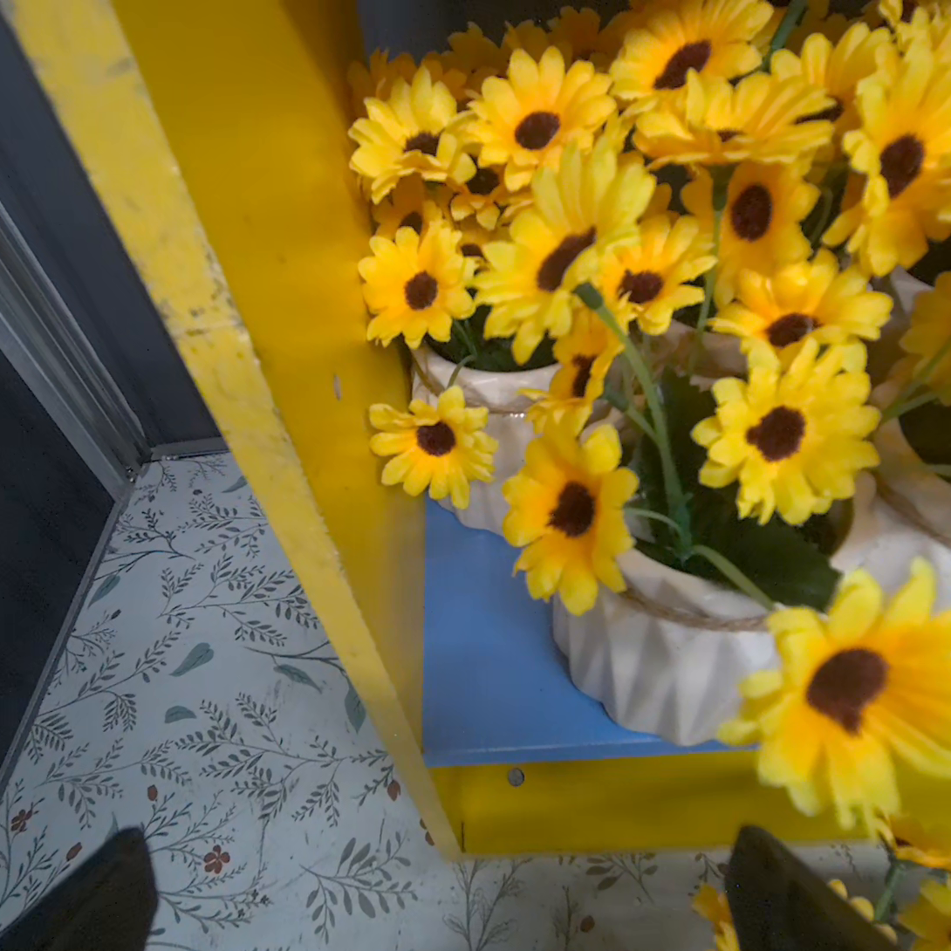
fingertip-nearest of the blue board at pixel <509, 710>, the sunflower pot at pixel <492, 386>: the blue board
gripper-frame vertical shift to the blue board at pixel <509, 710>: 7.0 cm down
